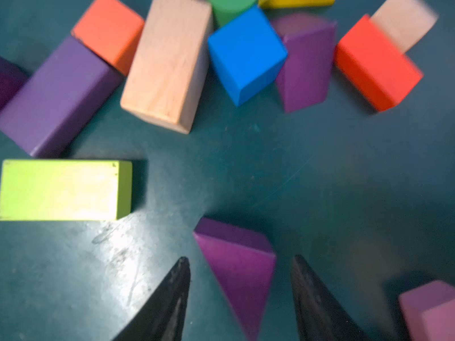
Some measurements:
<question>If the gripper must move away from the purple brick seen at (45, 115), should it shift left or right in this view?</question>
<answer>right</answer>
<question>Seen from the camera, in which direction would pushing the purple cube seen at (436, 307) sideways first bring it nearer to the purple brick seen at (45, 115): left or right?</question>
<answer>left</answer>
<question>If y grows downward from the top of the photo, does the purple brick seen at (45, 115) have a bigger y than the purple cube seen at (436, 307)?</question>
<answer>no</answer>
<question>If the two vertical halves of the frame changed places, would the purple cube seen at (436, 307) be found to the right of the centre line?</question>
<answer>no</answer>
